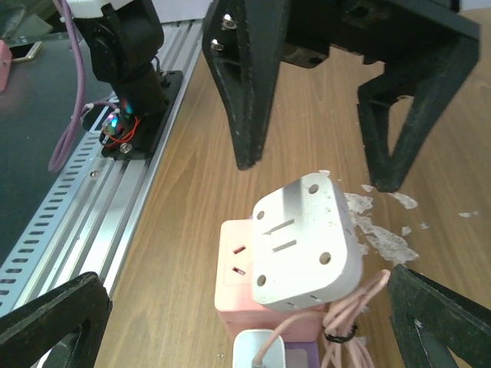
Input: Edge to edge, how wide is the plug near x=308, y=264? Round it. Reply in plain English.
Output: The real width of the plug near x=308, y=264 is roughly 5 cm.
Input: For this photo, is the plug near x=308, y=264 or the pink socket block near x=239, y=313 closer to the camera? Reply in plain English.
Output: Looking at the plug near x=308, y=264 and the pink socket block near x=239, y=313, the camera sits closer to the plug.
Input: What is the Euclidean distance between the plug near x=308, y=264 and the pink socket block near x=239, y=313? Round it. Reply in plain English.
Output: The direct distance between the plug near x=308, y=264 and the pink socket block near x=239, y=313 works out to 5 cm.
